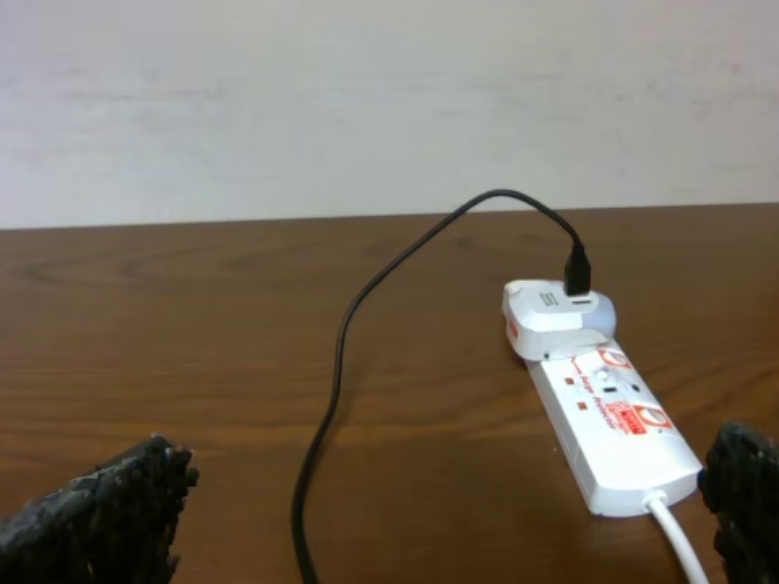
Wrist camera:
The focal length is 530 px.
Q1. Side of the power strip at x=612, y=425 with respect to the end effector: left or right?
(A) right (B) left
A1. A

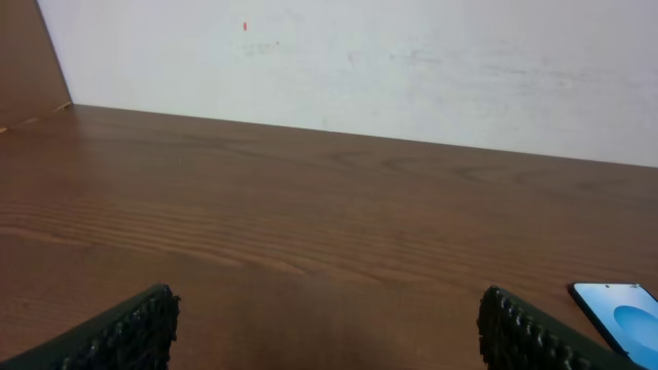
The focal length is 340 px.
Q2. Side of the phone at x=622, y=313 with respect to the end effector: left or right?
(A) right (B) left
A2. A

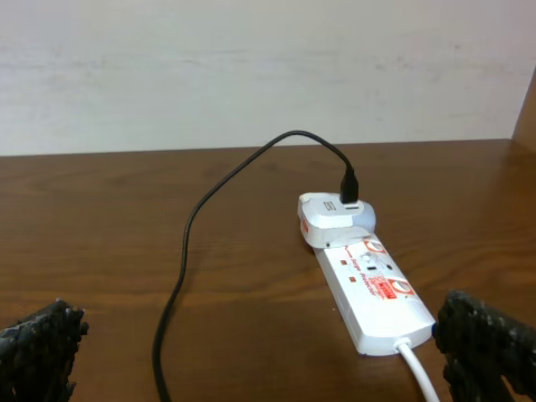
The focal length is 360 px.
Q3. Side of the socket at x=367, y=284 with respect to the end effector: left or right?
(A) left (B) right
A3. B

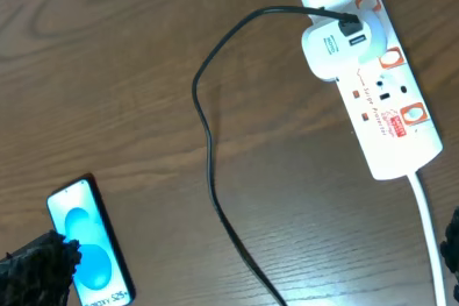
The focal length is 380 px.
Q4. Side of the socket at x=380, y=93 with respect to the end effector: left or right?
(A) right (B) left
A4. A

